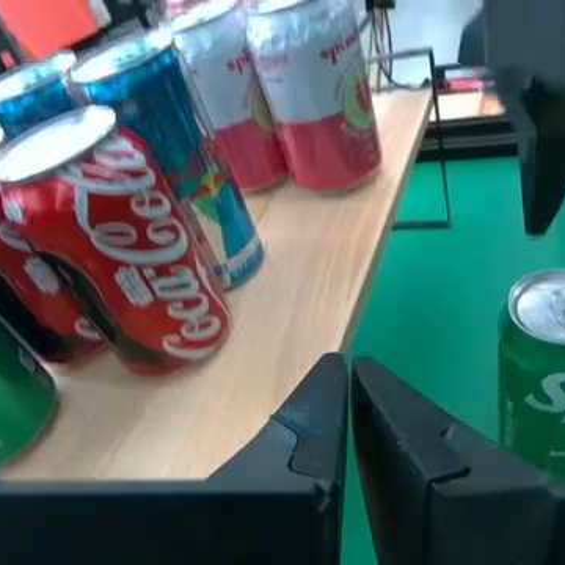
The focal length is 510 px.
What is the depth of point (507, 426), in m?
0.312
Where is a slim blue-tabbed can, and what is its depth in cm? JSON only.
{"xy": [25, 96], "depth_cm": 24.9}
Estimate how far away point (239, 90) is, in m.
0.325
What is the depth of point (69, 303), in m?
0.256
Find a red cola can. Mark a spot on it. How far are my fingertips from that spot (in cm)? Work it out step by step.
Where the fingertips would meet: at (348, 376), depth ≈ 11.0 cm
Red cola can: at (96, 212), depth ≈ 19.8 cm
Forward = object depth - fingertip depth = 19.8 - 11.0 = 8.8 cm
Right of the fingertips ≈ -9.0 cm
Down from the fingertips ≈ -4.8 cm
Total distance = √(forward² + right² + down²) = √(8.8² + (-9.0)² + (-4.8)²) = 13.5 cm
